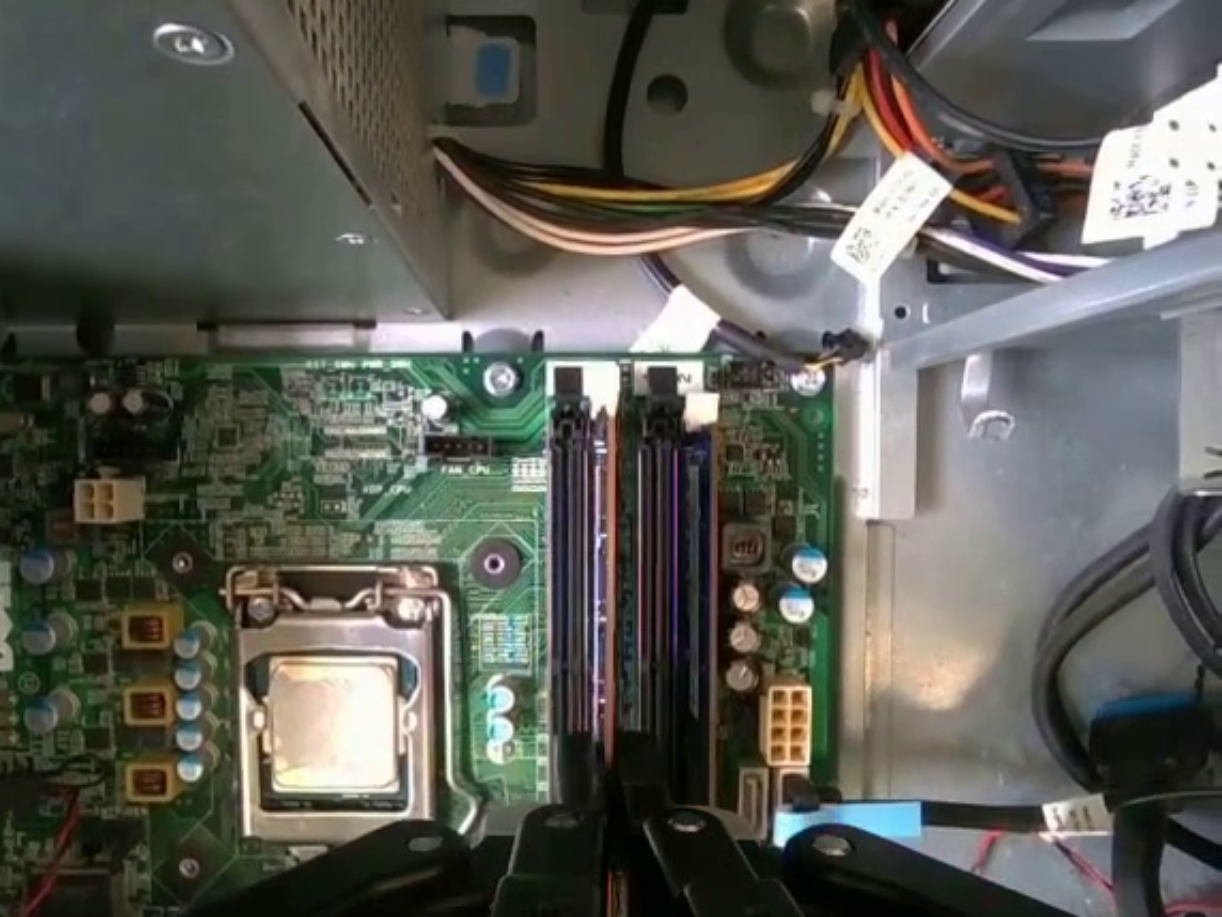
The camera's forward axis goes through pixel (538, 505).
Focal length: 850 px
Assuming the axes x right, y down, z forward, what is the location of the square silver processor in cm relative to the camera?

(-4.9, 5.5, 19.9)

